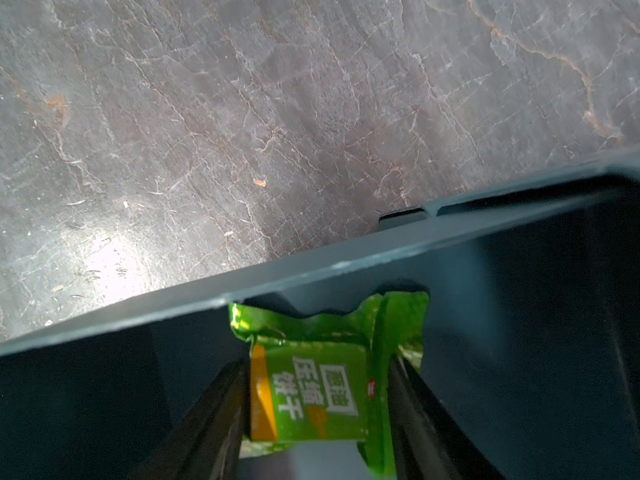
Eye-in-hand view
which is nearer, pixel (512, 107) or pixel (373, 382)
Pixel (373, 382).
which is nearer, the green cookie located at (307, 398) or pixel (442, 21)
The green cookie located at (307, 398).
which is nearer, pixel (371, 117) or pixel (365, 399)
Pixel (365, 399).
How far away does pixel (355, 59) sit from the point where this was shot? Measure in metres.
0.195 m.
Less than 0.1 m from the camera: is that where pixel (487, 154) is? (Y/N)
N.
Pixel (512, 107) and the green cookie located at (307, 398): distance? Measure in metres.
0.241 m.
